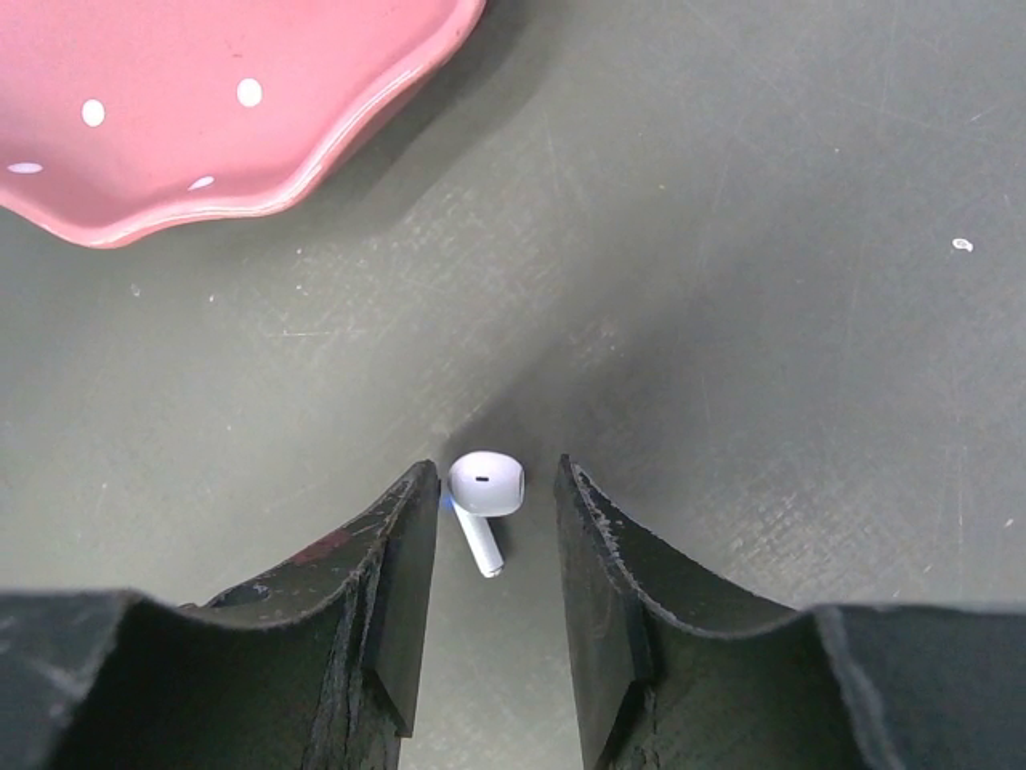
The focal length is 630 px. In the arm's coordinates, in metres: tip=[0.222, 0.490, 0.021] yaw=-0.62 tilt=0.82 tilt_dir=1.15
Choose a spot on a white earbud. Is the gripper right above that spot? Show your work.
White earbud: at (486, 480)
Spot straight below the gripper: (497, 475)
Gap right in the picture ≈ -0.002 m
Gap up in the picture ≈ -0.001 m
Picture right, in the arm's axes = (cos(yaw), sin(yaw)) = (cos(-0.62), sin(-0.62)) = (0.814, -0.581)
Picture up, in the arm's axes = (-sin(yaw), cos(yaw)) = (0.581, 0.814)
Move = gap right * picture right + gap up * picture up = -0.002 * (0.814, -0.581) + (-0.001) * (0.581, 0.814) = (-0.002, 0.000) m
New position = tip + move = (0.222, 0.490) + (-0.002, 0.000) = (0.220, 0.490) m
Distance to move = sqrt((-0.002)^2 + 0.000^2) = 0.002 m
Lined up (within 0.02 m)? 0.002 < 0.02, so yes
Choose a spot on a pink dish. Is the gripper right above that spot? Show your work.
Pink dish: at (154, 113)
Spot straight below the gripper: (497, 475)
Gap right in the picture ≈ -0.085 m
Gap up in the picture ≈ 0.087 m
Picture right, in the arm's axes = (cos(yaw), sin(yaw)) = (cos(-0.62), sin(-0.62)) = (0.814, -0.581)
Picture up, in the arm's axes = (-sin(yaw), cos(yaw)) = (0.581, 0.814)
Move = gap right * picture right + gap up * picture up = -0.085 * (0.814, -0.581) + 0.087 * (0.581, 0.814) = (-0.019, 0.120) m
New position = tip + move = (0.222, 0.490) + (-0.019, 0.120) = (0.203, 0.610) m
Distance to move = sqrt((-0.019)^2 + 0.120^2) = 0.121 m
Lined up (within 0.02 m)? 0.121 >= 0.02, so no
